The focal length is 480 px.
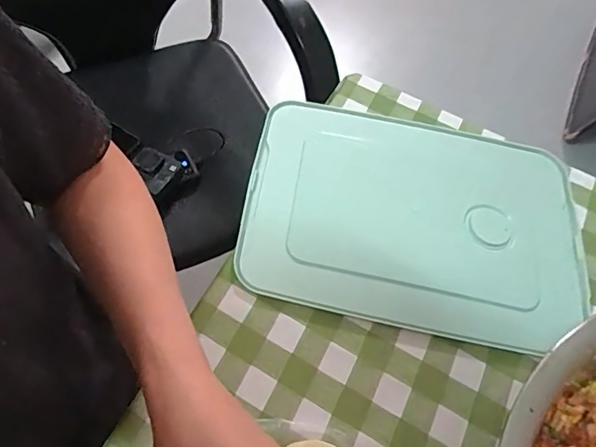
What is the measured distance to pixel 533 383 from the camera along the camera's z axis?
1.025 ft

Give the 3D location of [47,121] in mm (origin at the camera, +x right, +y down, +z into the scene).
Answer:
(-160, -66, 288)

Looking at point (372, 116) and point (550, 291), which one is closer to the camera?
point (550, 291)

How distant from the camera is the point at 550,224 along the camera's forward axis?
1.616 ft

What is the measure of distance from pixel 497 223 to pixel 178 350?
0.338 meters

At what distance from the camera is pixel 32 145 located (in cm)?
28.2

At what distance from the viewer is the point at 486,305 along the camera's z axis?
43.8 cm

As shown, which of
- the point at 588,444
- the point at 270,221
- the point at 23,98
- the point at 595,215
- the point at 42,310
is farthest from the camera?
the point at 595,215

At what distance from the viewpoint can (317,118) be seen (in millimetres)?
510

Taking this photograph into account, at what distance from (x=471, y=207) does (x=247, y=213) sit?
21.0 cm

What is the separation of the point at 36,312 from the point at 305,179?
265 millimetres

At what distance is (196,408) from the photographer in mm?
244

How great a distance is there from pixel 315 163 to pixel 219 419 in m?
0.287

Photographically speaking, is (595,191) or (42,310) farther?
(595,191)

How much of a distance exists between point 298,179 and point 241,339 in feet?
0.537

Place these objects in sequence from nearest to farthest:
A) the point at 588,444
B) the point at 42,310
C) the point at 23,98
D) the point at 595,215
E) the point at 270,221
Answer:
the point at 23,98 → the point at 42,310 → the point at 588,444 → the point at 270,221 → the point at 595,215

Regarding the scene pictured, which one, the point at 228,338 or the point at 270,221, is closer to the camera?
the point at 228,338

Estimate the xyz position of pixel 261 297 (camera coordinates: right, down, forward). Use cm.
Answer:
(-3.2, 6.3, 40.8)

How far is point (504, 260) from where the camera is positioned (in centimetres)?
46.4

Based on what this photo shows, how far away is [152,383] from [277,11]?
686 mm

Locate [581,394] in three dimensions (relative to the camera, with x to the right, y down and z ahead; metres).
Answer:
(0.203, 0.124, 0.382)

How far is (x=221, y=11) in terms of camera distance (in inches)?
37.86

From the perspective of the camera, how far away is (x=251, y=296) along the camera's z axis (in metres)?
0.407
